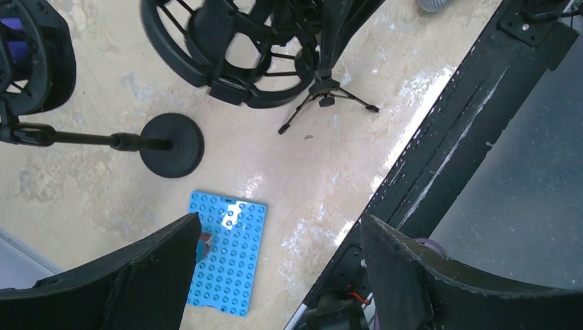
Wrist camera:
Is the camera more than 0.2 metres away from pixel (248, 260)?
Yes.
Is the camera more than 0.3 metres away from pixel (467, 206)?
Yes.
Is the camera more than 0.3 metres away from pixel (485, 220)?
Yes.
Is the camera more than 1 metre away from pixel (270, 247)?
No.
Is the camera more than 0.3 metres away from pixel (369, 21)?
Yes.
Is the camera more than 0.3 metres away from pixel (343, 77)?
Yes.
